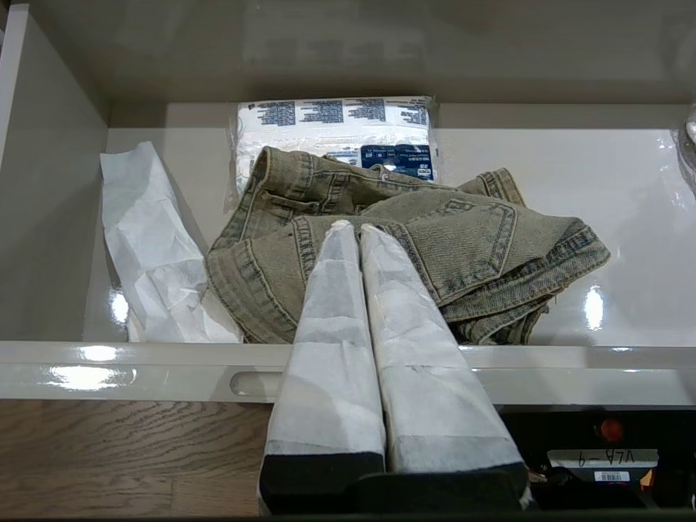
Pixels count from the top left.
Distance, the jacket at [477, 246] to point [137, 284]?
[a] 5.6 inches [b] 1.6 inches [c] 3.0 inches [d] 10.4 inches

d

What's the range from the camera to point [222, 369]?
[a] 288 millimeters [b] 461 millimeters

a

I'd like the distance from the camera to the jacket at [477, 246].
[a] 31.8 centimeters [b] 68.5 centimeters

a

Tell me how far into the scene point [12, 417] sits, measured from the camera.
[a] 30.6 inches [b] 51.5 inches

a

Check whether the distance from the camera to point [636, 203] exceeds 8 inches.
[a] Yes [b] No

a

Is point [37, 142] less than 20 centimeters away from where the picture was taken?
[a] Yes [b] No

b

